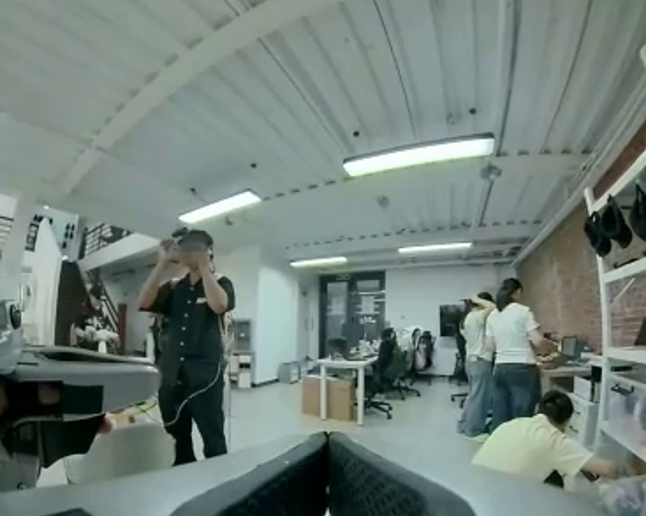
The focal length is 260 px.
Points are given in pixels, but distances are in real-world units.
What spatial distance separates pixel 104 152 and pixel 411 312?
5.17 metres

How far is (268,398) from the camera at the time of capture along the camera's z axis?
146.60 inches

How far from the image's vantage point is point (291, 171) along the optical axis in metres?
2.99

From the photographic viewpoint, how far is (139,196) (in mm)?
3343

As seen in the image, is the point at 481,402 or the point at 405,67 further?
the point at 481,402

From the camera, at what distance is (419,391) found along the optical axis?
395.8 centimetres

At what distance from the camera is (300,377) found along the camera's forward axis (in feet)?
17.04

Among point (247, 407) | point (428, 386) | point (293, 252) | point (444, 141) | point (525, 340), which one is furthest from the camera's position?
point (293, 252)

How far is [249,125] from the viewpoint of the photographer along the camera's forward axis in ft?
7.54

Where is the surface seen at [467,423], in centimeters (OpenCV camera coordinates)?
(146.5, 161.2, 212.3)

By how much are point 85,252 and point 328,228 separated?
21.213 feet

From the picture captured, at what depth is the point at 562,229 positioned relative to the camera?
2708 millimetres

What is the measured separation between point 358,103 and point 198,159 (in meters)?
1.73

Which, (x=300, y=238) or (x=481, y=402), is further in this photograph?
(x=300, y=238)

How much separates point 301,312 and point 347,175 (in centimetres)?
347.1

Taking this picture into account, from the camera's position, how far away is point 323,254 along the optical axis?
536.3 centimetres

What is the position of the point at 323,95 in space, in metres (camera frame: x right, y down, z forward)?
(-0.006, -1.264, 1.983)

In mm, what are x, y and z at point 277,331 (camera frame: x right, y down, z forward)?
(-938, 1476, 5185)

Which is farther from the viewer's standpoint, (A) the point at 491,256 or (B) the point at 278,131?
(A) the point at 491,256

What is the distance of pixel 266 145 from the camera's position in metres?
2.56

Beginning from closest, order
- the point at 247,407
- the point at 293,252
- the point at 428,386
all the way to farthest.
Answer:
the point at 247,407 < the point at 428,386 < the point at 293,252

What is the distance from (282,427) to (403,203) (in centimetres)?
326.0

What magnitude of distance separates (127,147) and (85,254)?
18.316 ft
